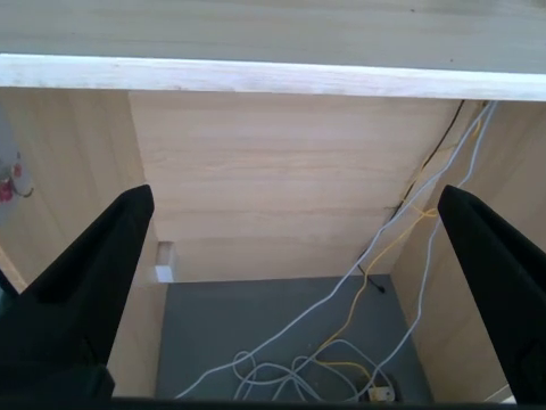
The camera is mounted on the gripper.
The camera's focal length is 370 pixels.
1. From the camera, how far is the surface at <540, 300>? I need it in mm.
Around 85 mm
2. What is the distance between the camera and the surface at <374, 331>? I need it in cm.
Around 110.0 cm
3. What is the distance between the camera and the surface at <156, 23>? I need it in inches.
Around 8.9 in
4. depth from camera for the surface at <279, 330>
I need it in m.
Around 1.076 m
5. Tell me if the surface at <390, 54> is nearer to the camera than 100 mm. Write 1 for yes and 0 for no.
0
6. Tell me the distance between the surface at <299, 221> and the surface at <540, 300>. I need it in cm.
Around 93.2 cm
